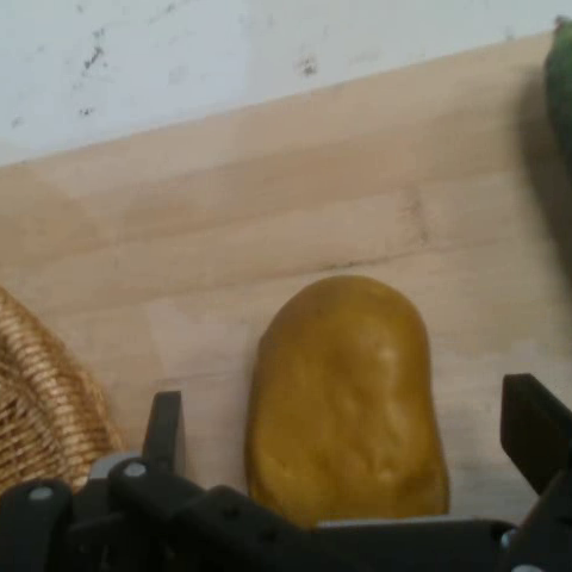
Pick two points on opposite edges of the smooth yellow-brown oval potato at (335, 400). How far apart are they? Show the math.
Real size ≈ 5.4 cm
Edge pixels: (248, 409), (430, 391)
Size in pixels = √((430 − 248)² + (409 − 391)²) = 183 px
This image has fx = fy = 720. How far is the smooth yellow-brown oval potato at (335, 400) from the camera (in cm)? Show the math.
Depth = focal length × real size / size in pixels = 720 × 5.4 / 183 = 21.2 cm
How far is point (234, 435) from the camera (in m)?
0.267
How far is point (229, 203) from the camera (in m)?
0.285
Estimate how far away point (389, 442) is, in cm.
19.9
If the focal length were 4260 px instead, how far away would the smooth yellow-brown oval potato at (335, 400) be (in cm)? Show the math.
Depth = focal length × real size / size in pixels = 4260 × 5.4 / 183 = 125.7 cm
